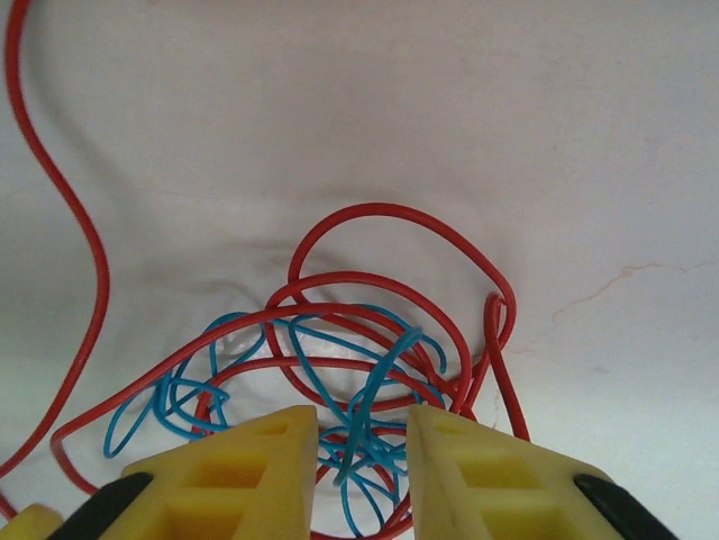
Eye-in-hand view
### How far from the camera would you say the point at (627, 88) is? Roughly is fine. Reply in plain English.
Somewhere near 13 centimetres.

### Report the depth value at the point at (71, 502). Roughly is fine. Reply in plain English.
About 18 centimetres.

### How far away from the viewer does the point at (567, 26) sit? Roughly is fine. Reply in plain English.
It's about 12 centimetres away.

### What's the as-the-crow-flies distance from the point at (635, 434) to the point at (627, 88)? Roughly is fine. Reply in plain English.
About 13 centimetres, straight-line.

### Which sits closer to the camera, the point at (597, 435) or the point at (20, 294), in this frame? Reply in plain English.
The closer one is the point at (20, 294).

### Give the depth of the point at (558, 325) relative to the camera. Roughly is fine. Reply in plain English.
It's 16 centimetres away.

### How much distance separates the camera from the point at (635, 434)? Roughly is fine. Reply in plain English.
The camera is 18 centimetres from the point at (635, 434).

